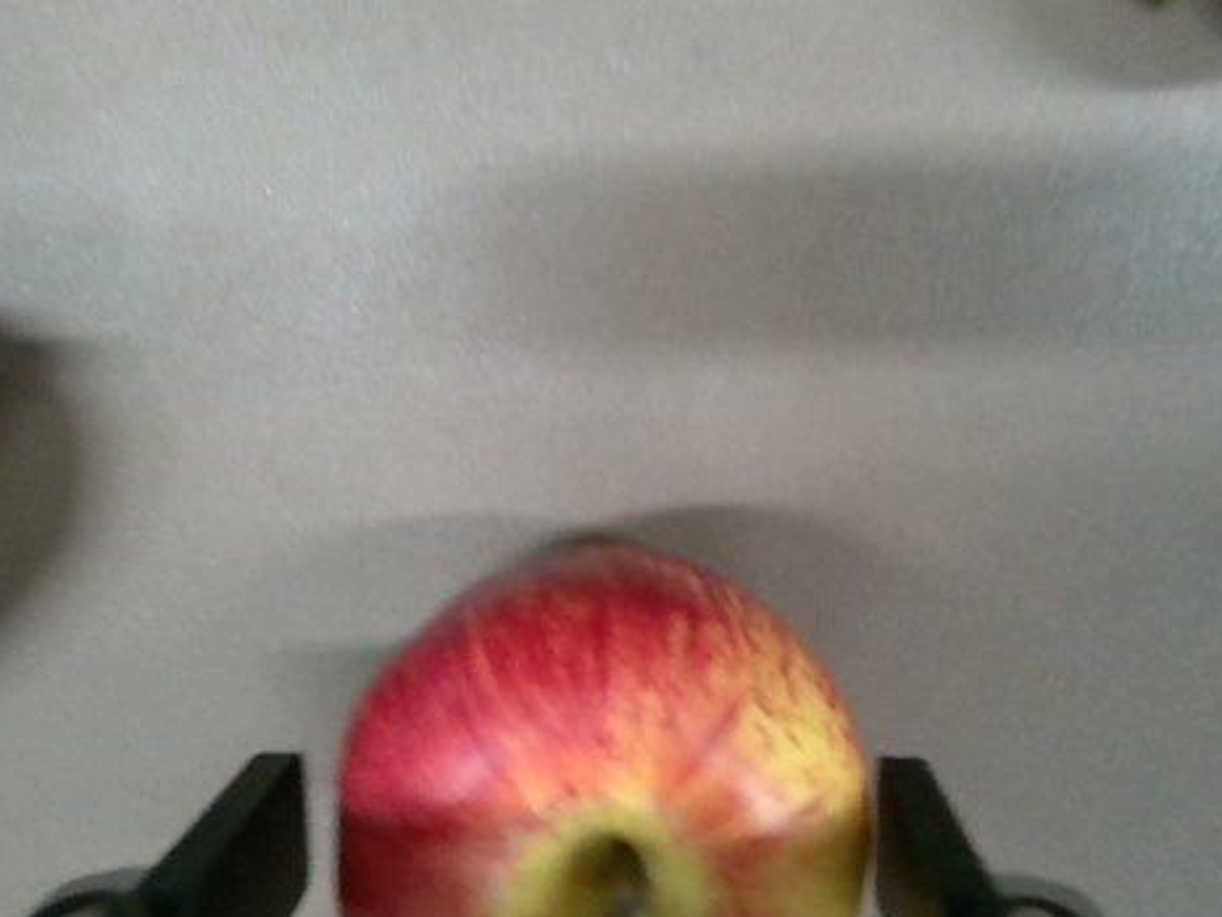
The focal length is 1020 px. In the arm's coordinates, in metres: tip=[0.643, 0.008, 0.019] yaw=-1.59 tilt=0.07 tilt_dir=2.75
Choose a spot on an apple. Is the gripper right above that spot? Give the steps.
Apple: at (607, 823)
Spot straight below the gripper: (589, 819)
Error right in the picture ≈ 0.007 m
Error up in the picture ≈ 0.022 m
Picture right, in the arm's axes = (cos(yaw), sin(yaw)) = (cos(-1.59), sin(-1.59)) = (-0.019, -1.000)
Picture up, in the arm's axes = (-sin(yaw), cos(yaw)) = (1.000, -0.019)
Move = error right × picture right + error up × picture up = 0.007 × (-0.019, -1.000) + 0.022 × (1.000, -0.019) = (0.022, -0.007) m
Target = tip + move = (0.643, 0.008) + (0.022, -0.007) = (0.665, 0.001) m
Length of the move = √(0.022² + (-0.007)²) = 0.023 m
Lined up (within 0.02 m)? 0.023 ≥ 0.02, so no
